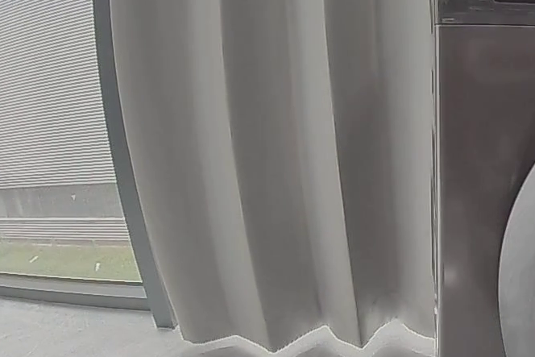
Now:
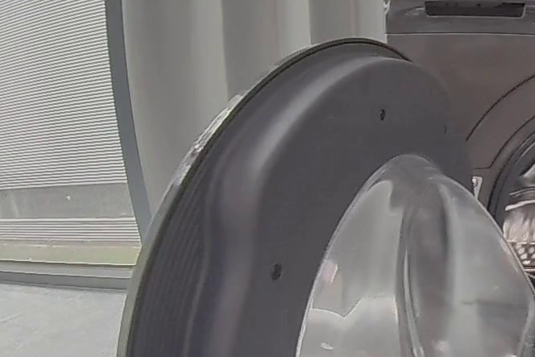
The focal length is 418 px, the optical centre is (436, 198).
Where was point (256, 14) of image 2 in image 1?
[262, 6]
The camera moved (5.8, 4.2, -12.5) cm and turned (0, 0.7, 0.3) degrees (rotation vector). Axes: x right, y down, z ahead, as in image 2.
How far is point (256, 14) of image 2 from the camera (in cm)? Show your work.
Match in image 1: (262, 6)
Lens distortion: too large to triangulate
Estimated depth ≈ 87.4 cm
